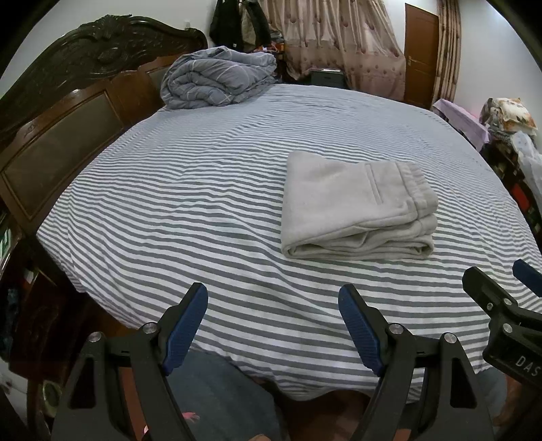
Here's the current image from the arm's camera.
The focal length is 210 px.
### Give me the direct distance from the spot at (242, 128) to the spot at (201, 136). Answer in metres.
0.135 m

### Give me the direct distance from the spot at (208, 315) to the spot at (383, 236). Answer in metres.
0.270 m

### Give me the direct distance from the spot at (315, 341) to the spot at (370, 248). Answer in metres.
0.154 m

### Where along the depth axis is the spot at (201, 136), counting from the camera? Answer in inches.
23.6 in

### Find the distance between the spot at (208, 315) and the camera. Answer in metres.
0.260 m

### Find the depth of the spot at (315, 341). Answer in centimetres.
23.3 cm

